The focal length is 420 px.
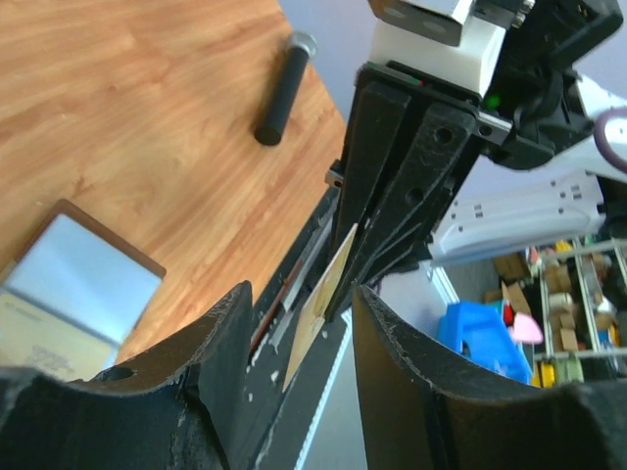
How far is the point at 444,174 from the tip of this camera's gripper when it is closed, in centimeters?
10.2

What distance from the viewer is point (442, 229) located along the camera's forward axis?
1.712ft

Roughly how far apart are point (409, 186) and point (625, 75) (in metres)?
0.65

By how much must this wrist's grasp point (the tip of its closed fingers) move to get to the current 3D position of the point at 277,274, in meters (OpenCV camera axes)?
(-0.040, 0.030, 0.372)

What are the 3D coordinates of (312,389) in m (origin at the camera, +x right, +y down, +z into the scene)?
(-0.002, 0.188, 0.512)

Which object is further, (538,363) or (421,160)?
(538,363)

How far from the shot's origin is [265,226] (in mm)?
528

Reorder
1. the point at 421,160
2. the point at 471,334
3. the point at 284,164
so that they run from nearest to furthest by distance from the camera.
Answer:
the point at 421,160 < the point at 284,164 < the point at 471,334

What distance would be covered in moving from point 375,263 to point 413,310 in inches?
23.76

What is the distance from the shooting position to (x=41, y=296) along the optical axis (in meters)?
0.29

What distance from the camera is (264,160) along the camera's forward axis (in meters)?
0.56

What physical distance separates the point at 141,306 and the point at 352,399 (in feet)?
1.13

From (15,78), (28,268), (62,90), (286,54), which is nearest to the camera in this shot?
(28,268)

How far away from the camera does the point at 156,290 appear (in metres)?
0.38

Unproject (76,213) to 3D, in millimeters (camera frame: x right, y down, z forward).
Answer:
(-179, -16, 315)

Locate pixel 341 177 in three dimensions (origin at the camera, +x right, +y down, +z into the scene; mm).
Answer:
(18, -36, 270)

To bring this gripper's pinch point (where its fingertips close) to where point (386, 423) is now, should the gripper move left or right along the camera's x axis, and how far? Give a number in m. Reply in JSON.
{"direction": "right", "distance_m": 0.018}

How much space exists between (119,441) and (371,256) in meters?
0.18

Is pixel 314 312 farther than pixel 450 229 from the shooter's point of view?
No

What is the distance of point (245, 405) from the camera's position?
42.5cm

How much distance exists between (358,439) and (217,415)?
1.772ft

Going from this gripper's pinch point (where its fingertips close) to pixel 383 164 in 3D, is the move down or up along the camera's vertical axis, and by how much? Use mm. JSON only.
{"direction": "up", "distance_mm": 54}

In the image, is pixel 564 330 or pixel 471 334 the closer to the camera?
pixel 471 334

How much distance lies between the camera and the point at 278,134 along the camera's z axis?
0.54 meters

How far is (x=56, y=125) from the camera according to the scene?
1.125 feet

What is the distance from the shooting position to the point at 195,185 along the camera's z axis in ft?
1.47

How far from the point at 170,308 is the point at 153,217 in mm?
87
